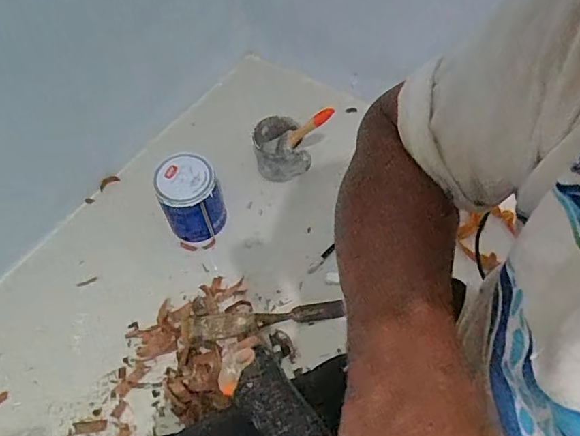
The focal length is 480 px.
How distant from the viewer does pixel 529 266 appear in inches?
9.75

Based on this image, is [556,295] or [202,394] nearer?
[556,295]

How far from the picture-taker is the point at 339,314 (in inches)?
31.85

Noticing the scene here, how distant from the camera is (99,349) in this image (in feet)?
2.604

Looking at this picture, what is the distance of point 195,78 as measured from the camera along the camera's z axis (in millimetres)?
1069

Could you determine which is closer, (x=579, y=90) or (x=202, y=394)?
(x=579, y=90)

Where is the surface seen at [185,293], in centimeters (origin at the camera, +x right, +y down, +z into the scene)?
(-18.3, 13.2, 84.6)

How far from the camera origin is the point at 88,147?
0.951m

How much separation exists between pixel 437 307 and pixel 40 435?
0.714 m

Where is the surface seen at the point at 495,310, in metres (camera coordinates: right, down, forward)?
(0.118, 0.053, 0.278)

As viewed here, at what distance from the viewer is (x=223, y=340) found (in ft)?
2.557

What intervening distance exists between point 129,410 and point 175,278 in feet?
0.733

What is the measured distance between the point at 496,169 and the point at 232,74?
96.6 centimetres

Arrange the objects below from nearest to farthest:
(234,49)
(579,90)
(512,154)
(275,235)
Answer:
(579,90)
(512,154)
(275,235)
(234,49)

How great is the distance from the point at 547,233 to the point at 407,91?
5.56 inches

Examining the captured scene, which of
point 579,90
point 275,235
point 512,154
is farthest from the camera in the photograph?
point 275,235

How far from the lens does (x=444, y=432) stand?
0.201 metres

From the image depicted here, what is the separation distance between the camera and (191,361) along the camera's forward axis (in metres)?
0.772

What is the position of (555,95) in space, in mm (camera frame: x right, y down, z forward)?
(124, -57, 224)

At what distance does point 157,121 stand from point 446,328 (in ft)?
2.955

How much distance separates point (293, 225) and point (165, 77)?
0.382m

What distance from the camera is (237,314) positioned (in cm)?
78.8
